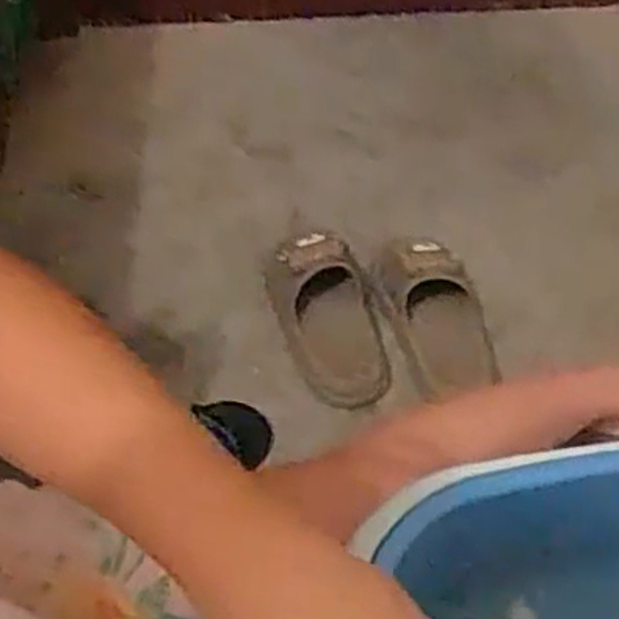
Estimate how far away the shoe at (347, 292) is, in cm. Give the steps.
Edge pixels: (298, 234), (363, 410)
Actual size across the view ≈ 21.7 cm
Size in pixels = √((363 - 298)² + (410 - 234)²) = 188 px
Focal length ≈ 960 px
Depth = focal length × actual size / size in pixels = 960 × 21.7 / 188 = 110.8 cm
